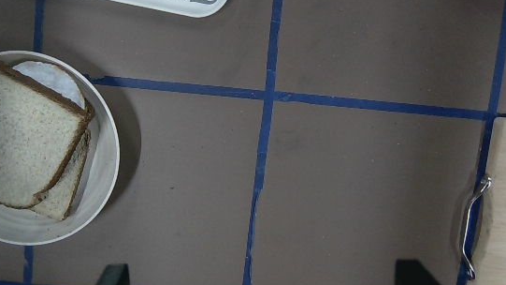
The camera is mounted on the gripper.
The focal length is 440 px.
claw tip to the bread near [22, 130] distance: 336 mm
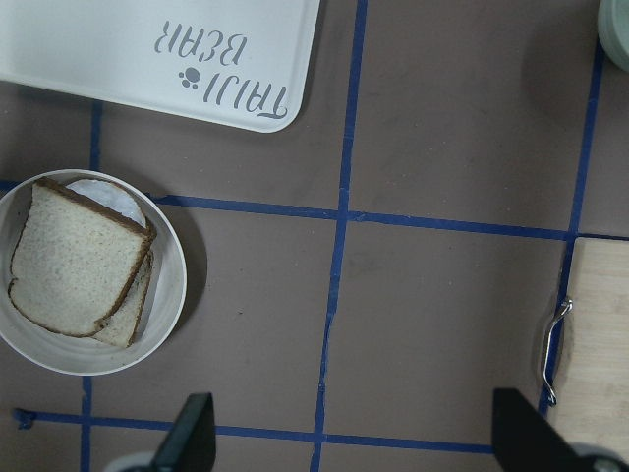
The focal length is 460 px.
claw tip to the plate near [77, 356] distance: 392 mm
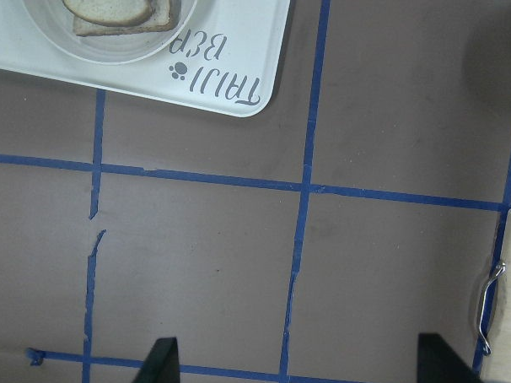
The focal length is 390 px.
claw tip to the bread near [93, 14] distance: 402 mm
